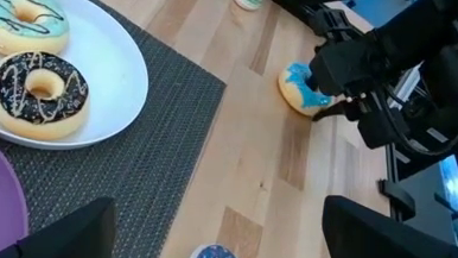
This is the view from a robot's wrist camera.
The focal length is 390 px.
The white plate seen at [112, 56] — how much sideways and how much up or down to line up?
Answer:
9.2 centimetres to the left, 0.8 centimetres up
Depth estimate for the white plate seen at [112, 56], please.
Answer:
approximately 41.3 centimetres
